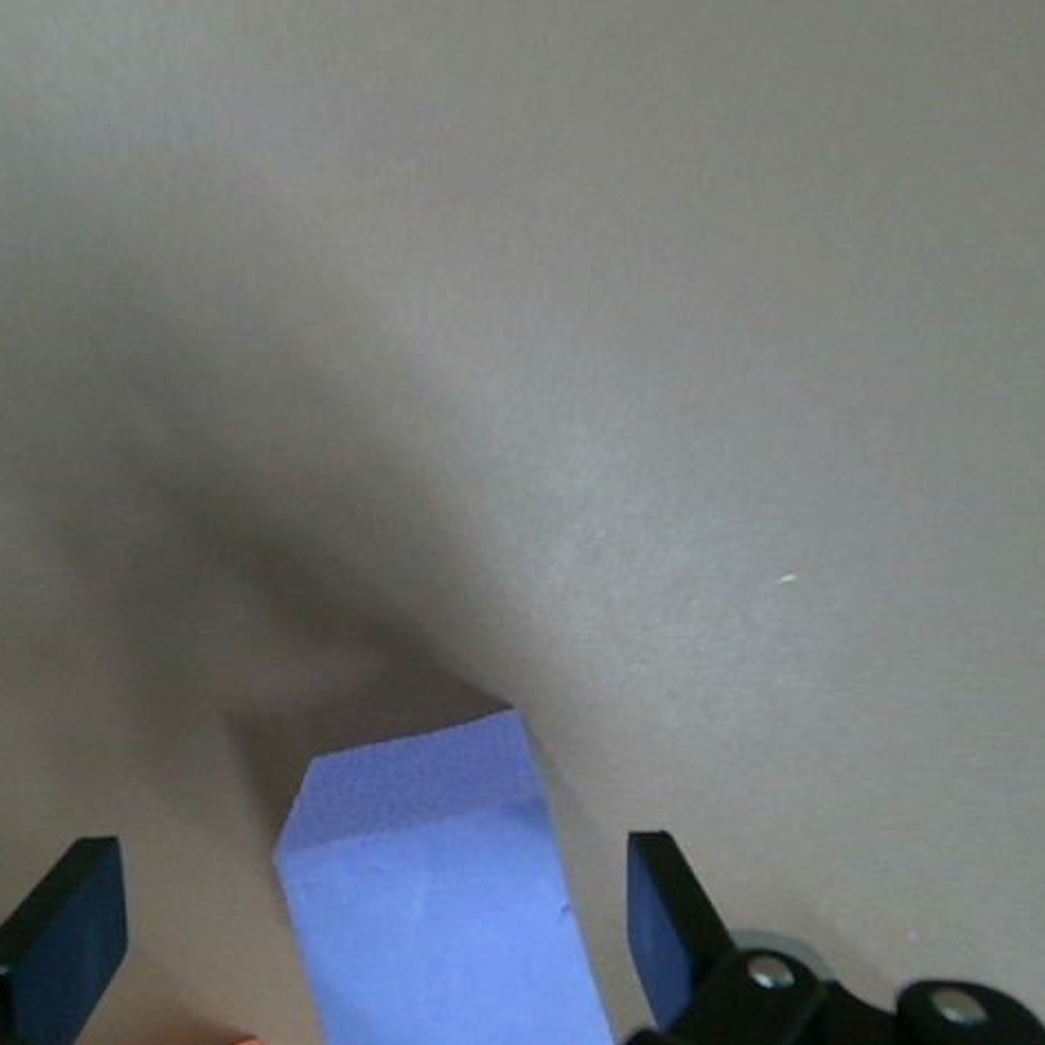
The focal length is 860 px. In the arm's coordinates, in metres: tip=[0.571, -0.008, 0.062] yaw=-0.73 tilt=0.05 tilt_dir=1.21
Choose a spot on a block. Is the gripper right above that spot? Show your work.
Block: pixel (416, 851)
Going straight down, the gripper lands at: (383, 806)
Gap right in the picture ≈ 0.007 m
Gap up in the picture ≈ -0.005 m
Picture right, in the arm's axes = (cos(yaw), sin(yaw)) = (cos(-0.73), sin(-0.73)) = (0.745, -0.667)
Picture up, in the arm's axes = (-sin(yaw), cos(yaw)) = (0.667, 0.745)
Move = gap right · picture right + gap up · picture up = 0.007 · (0.745, -0.667) + (-0.005) · (0.667, 0.745) = (0.002, -0.008) m
Target = tip + move = (0.571, -0.008) + (0.002, -0.008) = (0.573, -0.016) m
Distance to move = √(0.002² + (-0.008)²) = 0.008 m
Lined up (within 0.02 m)? 0.008 < 0.02, so yes
